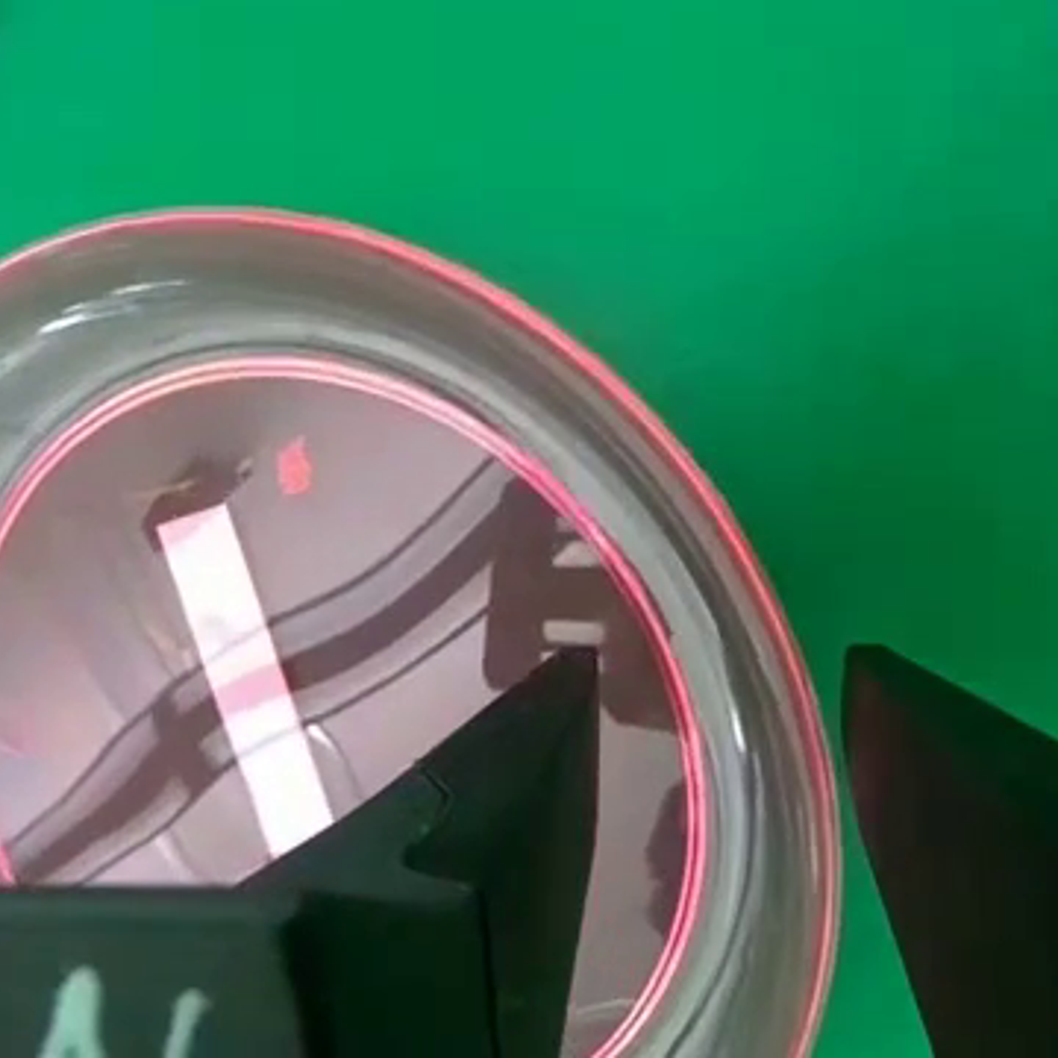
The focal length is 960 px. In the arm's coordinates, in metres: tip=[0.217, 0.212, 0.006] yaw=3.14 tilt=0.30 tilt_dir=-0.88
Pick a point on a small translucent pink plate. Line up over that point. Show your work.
Small translucent pink plate: pixel (124, 589)
Spot straight below the gripper: (730, 672)
Error right in the picture ~ -0.094 m
Error up in the picture ~ 0.008 m
Picture right, in the arm's axes = (cos(yaw), sin(yaw)) = (cos(3.14), sin(3.14)) = (-1.000, 0.002)
Picture up, in the arm's axes = (-sin(yaw), cos(yaw)) = (-0.002, -1.000)
Move = error right * picture right + error up * picture up = -0.094 * (-1.000, 0.002) + 0.008 * (-0.002, -1.000) = (0.094, -0.008) m
New position = tip + move = (0.217, 0.212) + (0.094, -0.008) = (0.311, 0.204) m
Distance to move = sqrt(0.094**2 + (-0.008)**2) = 0.094 m
Lined up to begin with (within 0.02 m)? 0.094 >= 0.02, so no
